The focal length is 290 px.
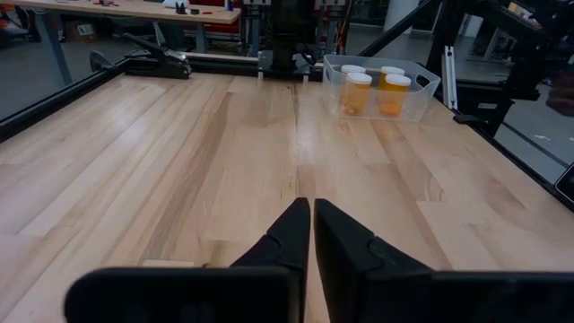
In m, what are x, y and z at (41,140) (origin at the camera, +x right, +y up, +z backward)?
(-0.344, 0.034, -0.398)

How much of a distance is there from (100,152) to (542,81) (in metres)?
0.960

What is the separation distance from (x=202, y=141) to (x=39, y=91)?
3178 mm

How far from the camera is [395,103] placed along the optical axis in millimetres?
538

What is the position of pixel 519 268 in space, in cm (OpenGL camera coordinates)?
(22.2, -10.0, -27.7)

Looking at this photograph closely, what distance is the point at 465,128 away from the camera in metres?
0.567

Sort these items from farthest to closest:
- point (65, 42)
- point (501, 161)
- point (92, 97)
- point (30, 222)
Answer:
point (65, 42)
point (92, 97)
point (501, 161)
point (30, 222)

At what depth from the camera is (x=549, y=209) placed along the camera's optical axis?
0.363m

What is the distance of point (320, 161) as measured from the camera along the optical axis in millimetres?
413

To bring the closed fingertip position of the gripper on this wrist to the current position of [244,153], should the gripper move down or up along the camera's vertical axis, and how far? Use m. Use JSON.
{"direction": "up", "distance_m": 0.034}

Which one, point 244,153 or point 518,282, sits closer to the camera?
point 518,282

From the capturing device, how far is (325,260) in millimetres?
87

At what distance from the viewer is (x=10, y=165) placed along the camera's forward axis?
0.345m

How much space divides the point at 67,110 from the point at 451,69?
2.569 ft

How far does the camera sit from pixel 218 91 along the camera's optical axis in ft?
2.037

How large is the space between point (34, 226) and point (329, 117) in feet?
1.469

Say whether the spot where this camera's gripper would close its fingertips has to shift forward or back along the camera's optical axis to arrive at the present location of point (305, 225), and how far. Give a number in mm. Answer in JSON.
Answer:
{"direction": "back", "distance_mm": 27}

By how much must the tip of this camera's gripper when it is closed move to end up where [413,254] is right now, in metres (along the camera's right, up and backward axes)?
(0.111, -0.069, -0.173)

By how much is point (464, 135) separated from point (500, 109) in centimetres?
32.3

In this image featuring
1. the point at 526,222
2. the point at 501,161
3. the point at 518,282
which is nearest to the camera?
the point at 518,282

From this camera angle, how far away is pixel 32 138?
0.401 m

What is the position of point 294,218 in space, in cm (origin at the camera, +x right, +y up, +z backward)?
(0.2, -1.6, -8.6)

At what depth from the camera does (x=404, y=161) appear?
0.436 m

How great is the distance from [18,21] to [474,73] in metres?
5.834

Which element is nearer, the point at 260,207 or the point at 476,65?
the point at 260,207

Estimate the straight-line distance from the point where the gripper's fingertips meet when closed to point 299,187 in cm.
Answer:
24.8

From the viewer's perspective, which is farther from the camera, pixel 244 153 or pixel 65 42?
pixel 65 42
